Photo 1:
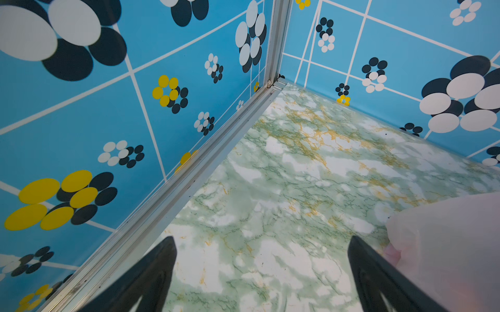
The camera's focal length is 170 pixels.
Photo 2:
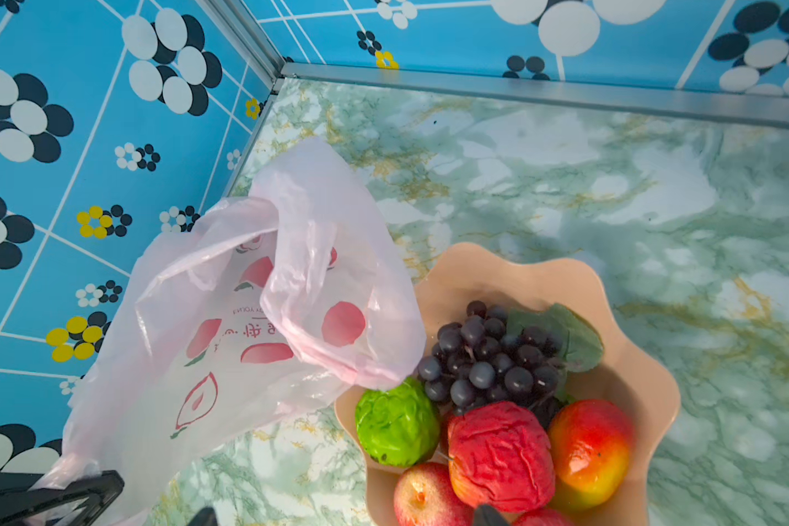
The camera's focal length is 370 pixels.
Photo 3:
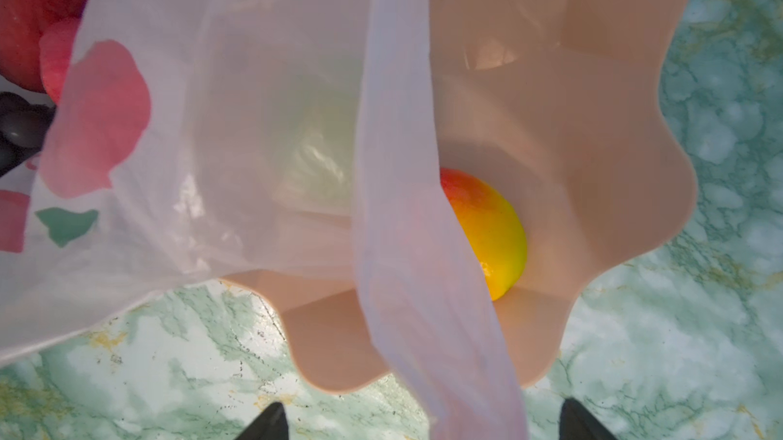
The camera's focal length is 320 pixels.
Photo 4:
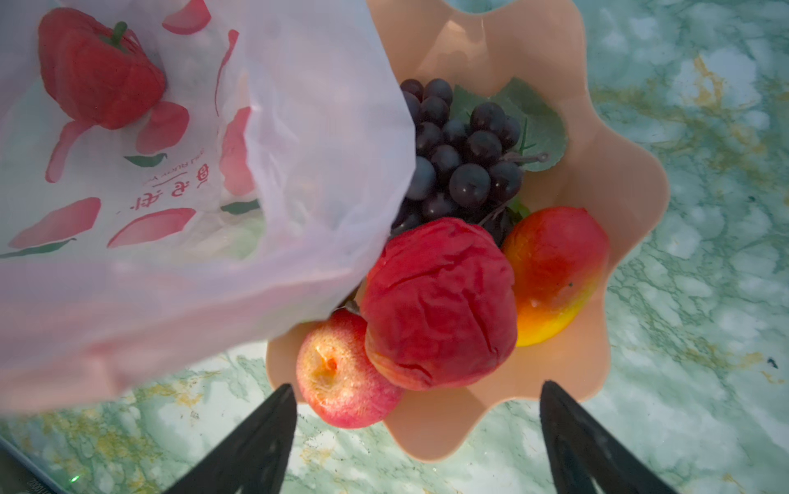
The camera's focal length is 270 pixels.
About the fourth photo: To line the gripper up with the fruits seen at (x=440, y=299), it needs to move 10 millimetres to the right.
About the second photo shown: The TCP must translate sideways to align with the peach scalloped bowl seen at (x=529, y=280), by 162 millimetres to the right.
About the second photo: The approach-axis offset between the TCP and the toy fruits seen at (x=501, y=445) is 110 millimetres.
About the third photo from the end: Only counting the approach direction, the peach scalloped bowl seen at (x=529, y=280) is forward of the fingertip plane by 231 millimetres.
